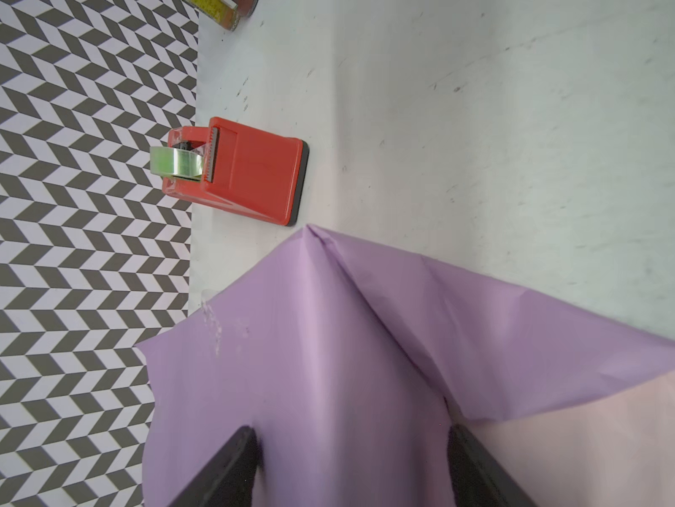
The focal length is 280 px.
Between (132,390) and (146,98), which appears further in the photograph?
(146,98)

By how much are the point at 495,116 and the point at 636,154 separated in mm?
48

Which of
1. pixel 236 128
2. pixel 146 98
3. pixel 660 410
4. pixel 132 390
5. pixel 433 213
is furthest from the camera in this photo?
pixel 146 98

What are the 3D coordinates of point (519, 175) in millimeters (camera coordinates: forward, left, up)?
(111, -70, 28)

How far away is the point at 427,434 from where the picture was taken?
95 mm

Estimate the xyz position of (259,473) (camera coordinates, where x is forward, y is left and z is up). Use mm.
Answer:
(88, 25, -66)

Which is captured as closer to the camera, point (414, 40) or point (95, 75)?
point (414, 40)

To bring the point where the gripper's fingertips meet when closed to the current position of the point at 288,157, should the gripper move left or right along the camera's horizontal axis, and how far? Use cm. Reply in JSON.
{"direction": "left", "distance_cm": 3.5}

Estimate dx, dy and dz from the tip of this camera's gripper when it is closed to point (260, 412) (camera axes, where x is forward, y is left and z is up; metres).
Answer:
(0.001, 0.025, 0.005)

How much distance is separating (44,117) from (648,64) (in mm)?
588

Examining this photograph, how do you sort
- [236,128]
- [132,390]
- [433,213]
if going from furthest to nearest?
[132,390]
[236,128]
[433,213]

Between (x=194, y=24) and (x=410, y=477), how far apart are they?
0.704m

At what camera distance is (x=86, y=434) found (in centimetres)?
36.6

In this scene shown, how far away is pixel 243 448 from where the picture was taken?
0.076 metres

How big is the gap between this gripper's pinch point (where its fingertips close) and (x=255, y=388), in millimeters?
30

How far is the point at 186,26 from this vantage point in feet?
1.736

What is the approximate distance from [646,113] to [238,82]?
1.216 feet

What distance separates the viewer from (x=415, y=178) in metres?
0.146

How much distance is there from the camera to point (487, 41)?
12.7 cm

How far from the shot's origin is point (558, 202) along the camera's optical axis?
101mm

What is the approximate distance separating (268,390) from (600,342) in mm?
106

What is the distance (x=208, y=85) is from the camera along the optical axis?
43.7 cm

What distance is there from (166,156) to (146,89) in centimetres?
35.2

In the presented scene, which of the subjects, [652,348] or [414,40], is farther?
[414,40]

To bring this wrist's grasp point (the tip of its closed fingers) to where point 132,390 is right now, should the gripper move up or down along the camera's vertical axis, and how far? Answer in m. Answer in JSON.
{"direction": "down", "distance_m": 0.133}

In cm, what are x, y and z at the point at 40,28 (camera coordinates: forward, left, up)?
(40.3, 40.6, 28.5)

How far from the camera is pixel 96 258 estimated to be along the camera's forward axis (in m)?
0.403
